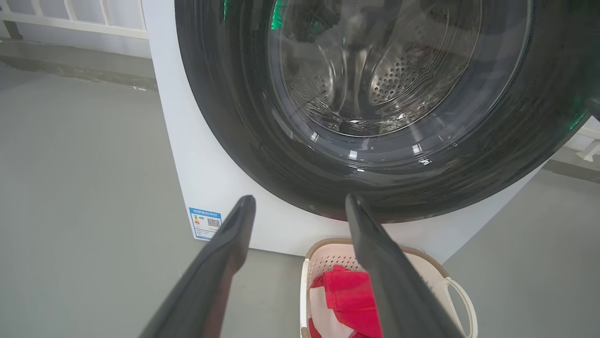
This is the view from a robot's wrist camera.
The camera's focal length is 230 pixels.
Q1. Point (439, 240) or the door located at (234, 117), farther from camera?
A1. point (439, 240)

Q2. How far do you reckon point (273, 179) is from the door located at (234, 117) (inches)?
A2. approximately 4.5 inches

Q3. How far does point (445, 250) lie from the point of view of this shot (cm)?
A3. approximately 49.6 centimetres

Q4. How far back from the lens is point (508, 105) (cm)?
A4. approximately 27.4 centimetres

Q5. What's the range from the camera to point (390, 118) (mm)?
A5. approximately 366 millimetres

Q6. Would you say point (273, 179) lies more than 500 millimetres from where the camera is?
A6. no

